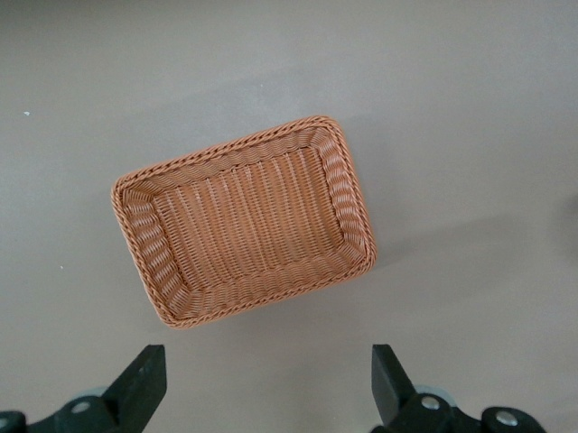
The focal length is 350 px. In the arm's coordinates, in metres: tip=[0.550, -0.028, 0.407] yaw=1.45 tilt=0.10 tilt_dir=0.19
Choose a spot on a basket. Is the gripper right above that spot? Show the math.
Basket: pixel (236, 225)
Where the gripper would land: (278, 214)
Gap right in the picture ≈ -0.068 m
Gap up in the picture ≈ -0.016 m
Picture right, in the arm's axes = (cos(yaw), sin(yaw)) = (cos(1.45), sin(1.45)) = (0.121, 0.993)
Picture up, in the arm's axes = (-sin(yaw), cos(yaw)) = (-0.993, 0.121)
Move = gap right × picture right + gap up × picture up = -0.068 × (0.121, 0.993) + (-0.016) × (-0.993, 0.121) = (0.008, -0.069) m
Target = tip + move = (0.550, -0.028) + (0.008, -0.069) = (0.558, -0.097) m
Length of the move = √(0.008² + (-0.069)²) = 0.069 m
Lined up (within 0.02 m)? 0.069 ≥ 0.02, so no
